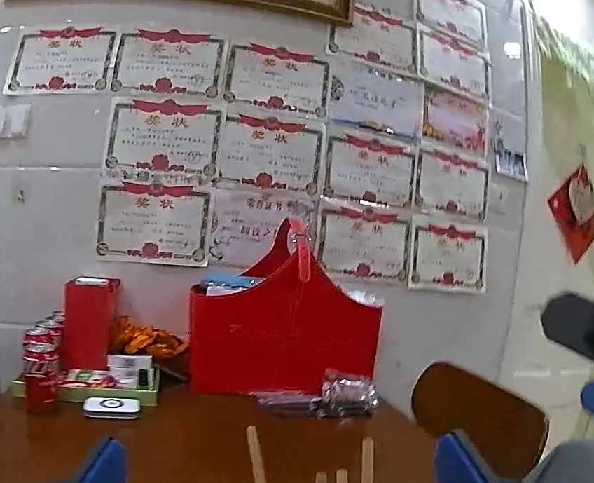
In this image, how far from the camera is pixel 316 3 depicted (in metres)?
1.06

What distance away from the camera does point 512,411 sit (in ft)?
2.45

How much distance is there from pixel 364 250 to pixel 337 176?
20.5 cm

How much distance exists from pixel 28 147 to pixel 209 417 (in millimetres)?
766

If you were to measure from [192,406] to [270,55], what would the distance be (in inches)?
33.63

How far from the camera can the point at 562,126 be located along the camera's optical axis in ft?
4.54

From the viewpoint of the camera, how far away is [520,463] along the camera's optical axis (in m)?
0.64

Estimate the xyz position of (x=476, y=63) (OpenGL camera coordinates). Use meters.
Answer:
(0.568, 0.592, -1.224)

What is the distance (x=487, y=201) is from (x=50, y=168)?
1210 millimetres

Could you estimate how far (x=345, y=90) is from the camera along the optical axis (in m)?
1.10

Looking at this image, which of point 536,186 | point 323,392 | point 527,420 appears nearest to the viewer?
point 527,420

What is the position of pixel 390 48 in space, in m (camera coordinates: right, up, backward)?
(0.267, 0.565, -1.141)

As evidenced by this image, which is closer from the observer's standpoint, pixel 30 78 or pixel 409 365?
pixel 30 78

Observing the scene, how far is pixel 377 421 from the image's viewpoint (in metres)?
0.77

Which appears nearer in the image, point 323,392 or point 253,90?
point 323,392

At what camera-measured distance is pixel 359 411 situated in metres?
0.81

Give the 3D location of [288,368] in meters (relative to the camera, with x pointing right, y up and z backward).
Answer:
(-0.017, -0.261, -0.870)

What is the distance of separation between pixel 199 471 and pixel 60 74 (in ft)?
3.12

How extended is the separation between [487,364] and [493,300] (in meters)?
0.21

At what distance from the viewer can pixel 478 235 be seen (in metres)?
1.23

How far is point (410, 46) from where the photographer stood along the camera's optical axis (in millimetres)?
1158

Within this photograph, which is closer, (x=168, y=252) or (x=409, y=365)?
(x=168, y=252)

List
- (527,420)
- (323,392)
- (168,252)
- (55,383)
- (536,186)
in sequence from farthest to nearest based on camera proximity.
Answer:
1. (536,186)
2. (168,252)
3. (323,392)
4. (527,420)
5. (55,383)
